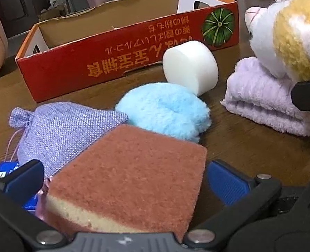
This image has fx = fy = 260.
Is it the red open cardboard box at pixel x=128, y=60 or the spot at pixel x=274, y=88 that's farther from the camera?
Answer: My answer is the red open cardboard box at pixel x=128, y=60.
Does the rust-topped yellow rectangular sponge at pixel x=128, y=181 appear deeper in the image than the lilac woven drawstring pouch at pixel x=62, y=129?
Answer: No
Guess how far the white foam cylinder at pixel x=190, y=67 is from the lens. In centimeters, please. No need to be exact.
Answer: About 25 cm.
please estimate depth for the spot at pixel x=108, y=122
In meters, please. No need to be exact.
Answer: Approximately 0.21 m.
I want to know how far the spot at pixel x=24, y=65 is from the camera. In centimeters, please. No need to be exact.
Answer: The camera is 30 cm from the spot at pixel x=24, y=65.
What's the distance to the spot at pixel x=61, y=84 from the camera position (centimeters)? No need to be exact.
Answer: Estimated at 33 cm.
